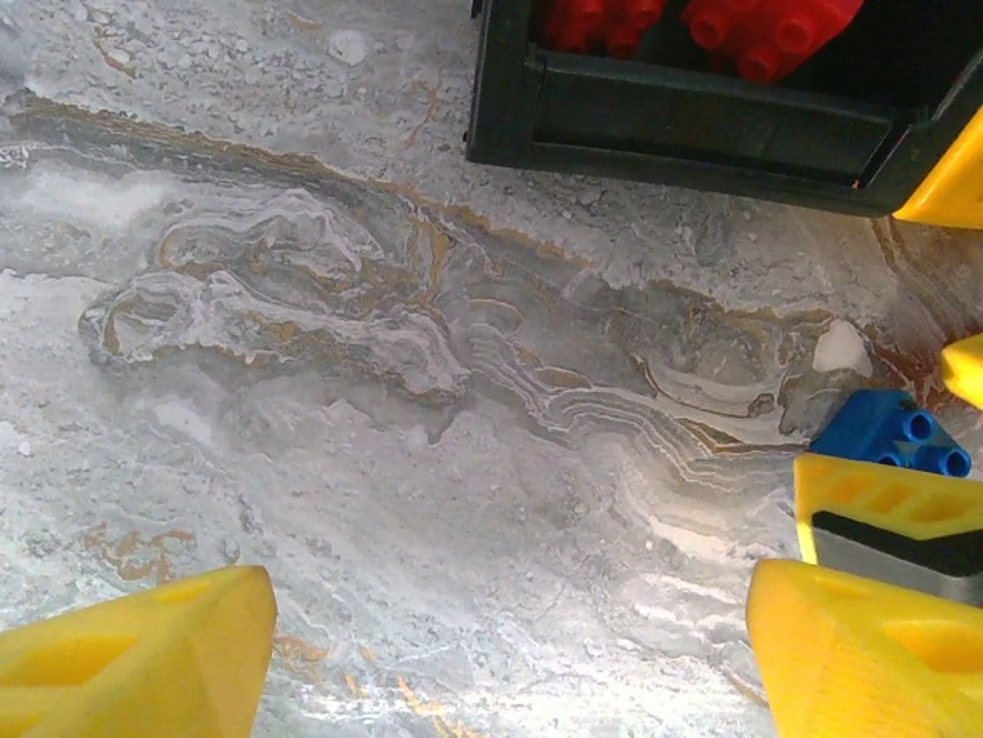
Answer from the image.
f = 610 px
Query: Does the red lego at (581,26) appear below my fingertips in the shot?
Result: No.
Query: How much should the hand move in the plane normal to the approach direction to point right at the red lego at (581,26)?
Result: It's 1.9 centimetres right and 8.5 centimetres up.
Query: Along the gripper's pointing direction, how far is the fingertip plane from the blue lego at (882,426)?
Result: 8.3 centimetres.
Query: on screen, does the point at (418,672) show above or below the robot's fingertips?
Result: The point at (418,672) appears below the robot's fingertips in the photo.
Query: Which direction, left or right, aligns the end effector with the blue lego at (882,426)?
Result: Going by the photo, right.
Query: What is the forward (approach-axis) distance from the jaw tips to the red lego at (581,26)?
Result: Roughly 10.9 centimetres ahead of the tips.
